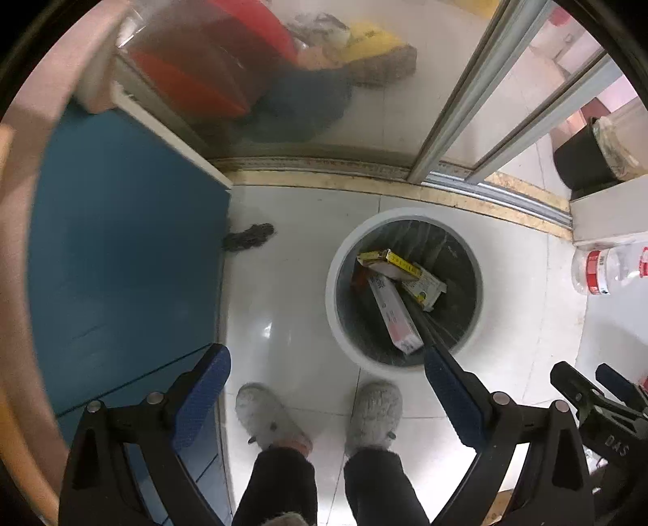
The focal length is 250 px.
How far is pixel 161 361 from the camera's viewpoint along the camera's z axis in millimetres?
316

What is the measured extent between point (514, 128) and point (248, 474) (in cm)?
117.9

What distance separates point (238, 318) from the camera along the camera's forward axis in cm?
60.7

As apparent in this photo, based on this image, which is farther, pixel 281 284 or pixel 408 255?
pixel 281 284

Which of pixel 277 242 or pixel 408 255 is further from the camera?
pixel 277 242

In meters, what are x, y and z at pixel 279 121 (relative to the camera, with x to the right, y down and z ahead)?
(-0.091, -0.301, 0.422)

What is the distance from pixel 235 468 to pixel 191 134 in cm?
100.8

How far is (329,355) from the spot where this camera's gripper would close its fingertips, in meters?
0.494

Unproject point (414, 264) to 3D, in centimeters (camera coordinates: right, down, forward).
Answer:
(17.4, -1.7, 46.5)

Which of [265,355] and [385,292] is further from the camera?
[265,355]

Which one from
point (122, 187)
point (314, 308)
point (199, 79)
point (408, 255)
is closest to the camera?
point (122, 187)

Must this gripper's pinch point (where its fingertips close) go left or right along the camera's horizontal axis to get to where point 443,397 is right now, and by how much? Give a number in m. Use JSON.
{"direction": "right", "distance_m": 0.050}

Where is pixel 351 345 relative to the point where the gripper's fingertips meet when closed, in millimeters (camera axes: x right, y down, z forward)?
(37, 66, 204)

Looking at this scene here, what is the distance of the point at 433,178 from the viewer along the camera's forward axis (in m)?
0.572

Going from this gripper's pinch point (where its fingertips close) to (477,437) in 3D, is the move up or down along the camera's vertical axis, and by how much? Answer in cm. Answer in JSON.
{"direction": "down", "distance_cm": 2.0}

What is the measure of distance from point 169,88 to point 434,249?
0.559 meters

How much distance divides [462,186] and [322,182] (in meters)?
0.378

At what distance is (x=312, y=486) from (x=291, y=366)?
31.0cm

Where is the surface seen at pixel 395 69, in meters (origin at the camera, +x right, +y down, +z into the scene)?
(0.094, -0.276, 0.242)

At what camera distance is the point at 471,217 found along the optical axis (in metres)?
0.574

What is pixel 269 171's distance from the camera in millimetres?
607

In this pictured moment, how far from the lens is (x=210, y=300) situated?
1.558ft

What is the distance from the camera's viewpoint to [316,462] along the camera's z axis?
1.948 feet

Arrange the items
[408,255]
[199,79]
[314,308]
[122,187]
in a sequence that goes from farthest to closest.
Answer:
[314,308] > [408,255] > [199,79] > [122,187]

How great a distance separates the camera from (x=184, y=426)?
0.203ft

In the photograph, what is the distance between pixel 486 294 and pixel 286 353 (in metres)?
0.474

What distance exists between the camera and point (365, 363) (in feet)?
1.075
